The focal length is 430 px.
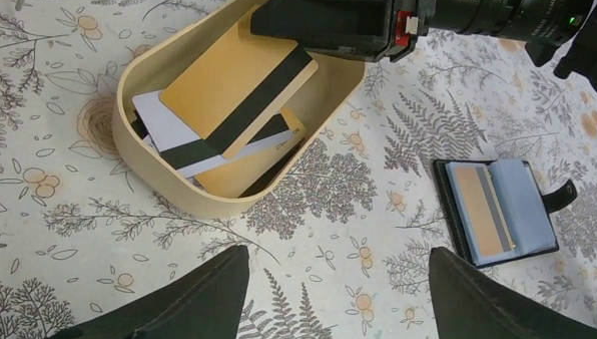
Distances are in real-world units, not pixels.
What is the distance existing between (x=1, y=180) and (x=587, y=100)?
0.698m

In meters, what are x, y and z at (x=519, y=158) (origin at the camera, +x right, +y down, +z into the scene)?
(0.239, -0.012, 0.444)

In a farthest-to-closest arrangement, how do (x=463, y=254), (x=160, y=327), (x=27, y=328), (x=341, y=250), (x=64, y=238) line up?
(x=463, y=254) → (x=341, y=250) → (x=64, y=238) → (x=27, y=328) → (x=160, y=327)

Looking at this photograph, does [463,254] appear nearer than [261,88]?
No

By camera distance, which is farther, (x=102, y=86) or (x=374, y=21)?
(x=102, y=86)

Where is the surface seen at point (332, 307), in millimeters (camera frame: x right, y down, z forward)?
(23, 93, 285)

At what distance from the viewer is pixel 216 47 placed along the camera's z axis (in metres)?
0.262

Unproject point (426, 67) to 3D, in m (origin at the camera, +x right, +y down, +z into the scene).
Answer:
(0.133, -0.105, 0.441)

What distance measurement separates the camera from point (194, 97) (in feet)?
0.843

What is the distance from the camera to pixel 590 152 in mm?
549

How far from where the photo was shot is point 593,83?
24.3cm

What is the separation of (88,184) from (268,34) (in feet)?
0.432

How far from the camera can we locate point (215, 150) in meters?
0.255

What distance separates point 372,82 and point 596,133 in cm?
41.0

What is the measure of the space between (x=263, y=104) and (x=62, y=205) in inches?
4.77

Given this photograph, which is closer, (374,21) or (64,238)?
(64,238)

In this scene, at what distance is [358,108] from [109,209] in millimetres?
210

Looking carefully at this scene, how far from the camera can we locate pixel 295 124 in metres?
0.293

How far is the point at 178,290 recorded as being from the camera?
0.341 ft

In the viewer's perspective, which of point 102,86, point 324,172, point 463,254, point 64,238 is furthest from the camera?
point 463,254

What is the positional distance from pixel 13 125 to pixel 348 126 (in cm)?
22.2

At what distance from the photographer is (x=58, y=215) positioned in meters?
0.237

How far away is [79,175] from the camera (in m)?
0.250
